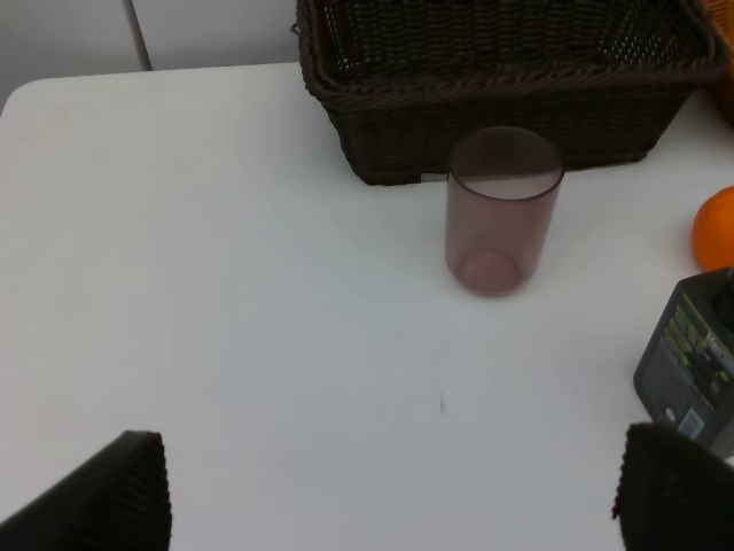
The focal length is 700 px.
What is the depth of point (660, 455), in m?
0.10
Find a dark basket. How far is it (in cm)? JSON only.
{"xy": [505, 80], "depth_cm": 47.1}
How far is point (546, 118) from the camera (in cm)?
50.5
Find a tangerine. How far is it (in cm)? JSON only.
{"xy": [718, 226], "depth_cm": 47.0}
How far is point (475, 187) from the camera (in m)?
0.43
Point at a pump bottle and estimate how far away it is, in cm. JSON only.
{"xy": [694, 367], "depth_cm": 36.1}
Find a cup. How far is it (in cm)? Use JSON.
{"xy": [502, 212], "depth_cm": 40.8}
